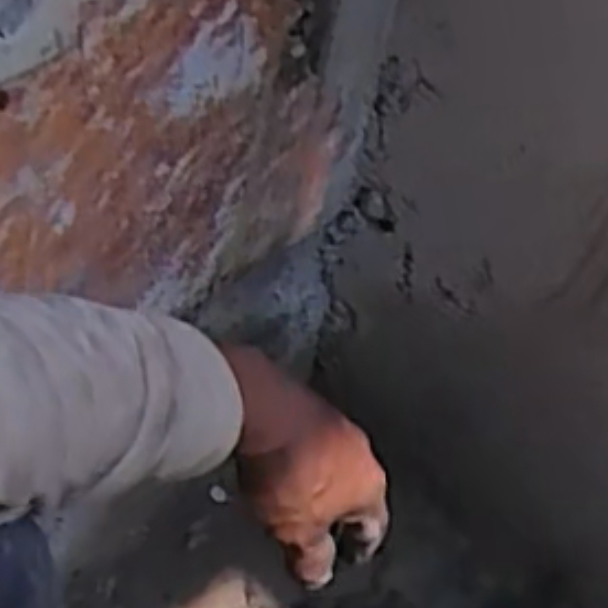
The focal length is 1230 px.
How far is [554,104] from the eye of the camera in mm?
794

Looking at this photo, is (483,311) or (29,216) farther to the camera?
(483,311)

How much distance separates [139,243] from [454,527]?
17.84 inches

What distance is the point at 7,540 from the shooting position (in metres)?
0.448

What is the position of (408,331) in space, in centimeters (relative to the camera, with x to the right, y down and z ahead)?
(8.4, 2.2, 99.2)

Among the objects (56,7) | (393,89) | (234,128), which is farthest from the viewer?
(393,89)

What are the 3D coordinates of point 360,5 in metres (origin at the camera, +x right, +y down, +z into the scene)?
(0.035, -0.190, 0.790)

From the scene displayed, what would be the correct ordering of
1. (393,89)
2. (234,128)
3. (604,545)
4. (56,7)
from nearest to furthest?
(56,7) → (234,128) → (393,89) → (604,545)

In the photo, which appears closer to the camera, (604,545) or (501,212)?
(501,212)

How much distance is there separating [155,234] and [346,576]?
43.6cm

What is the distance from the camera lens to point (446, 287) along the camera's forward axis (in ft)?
3.022

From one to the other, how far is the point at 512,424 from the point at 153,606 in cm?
32.6

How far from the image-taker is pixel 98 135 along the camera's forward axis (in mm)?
675

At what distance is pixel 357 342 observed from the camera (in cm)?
104.0

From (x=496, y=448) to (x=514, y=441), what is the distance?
0.069 feet

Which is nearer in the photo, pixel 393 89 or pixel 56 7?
pixel 56 7

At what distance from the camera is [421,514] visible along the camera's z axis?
1077 mm

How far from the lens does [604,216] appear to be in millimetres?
795

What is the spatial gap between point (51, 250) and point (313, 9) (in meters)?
0.217

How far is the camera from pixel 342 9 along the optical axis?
777mm

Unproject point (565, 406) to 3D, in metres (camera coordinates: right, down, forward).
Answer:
(0.192, 0.076, 0.917)

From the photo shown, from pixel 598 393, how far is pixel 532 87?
0.228 m

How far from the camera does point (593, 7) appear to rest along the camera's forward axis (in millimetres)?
725
